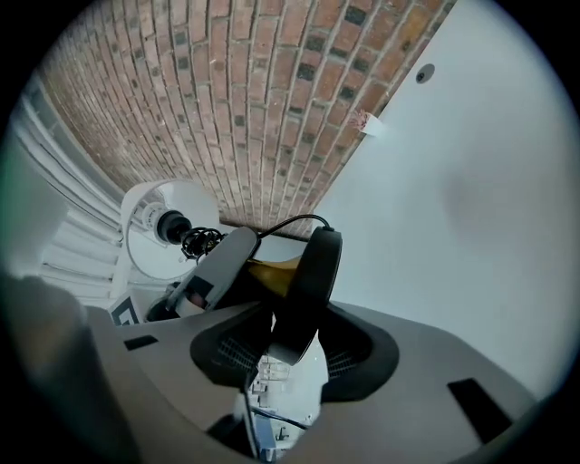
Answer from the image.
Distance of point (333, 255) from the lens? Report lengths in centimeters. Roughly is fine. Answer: 10 centimeters
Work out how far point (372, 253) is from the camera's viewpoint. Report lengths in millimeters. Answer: 289 millimeters
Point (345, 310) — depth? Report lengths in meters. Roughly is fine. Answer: 0.08 meters
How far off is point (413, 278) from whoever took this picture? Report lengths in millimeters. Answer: 174 millimeters
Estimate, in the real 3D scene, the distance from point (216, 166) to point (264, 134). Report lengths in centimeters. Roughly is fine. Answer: 31 centimeters
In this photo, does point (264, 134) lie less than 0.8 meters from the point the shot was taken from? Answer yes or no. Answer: yes
